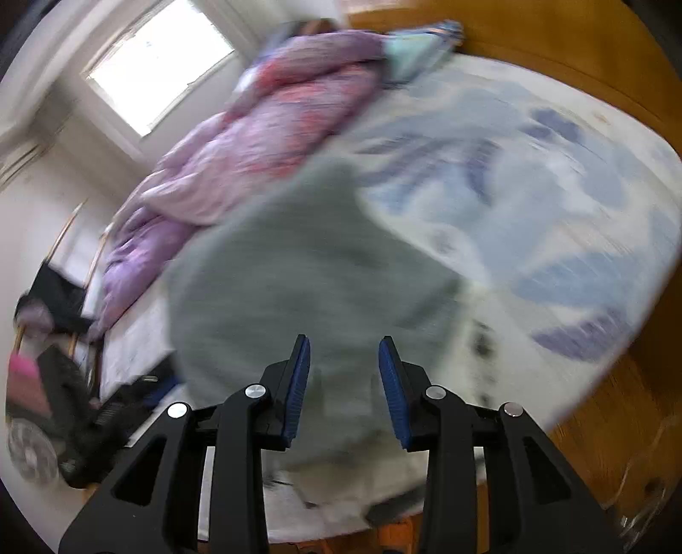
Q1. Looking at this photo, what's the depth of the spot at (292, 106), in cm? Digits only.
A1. 66.1

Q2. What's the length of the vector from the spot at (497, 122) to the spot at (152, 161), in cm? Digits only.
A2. 339.5

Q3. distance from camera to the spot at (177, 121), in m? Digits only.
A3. 2.154

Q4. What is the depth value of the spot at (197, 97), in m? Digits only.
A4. 2.074

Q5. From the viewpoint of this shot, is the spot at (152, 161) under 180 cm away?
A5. No.

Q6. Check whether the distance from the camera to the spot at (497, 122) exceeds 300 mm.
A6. Yes.

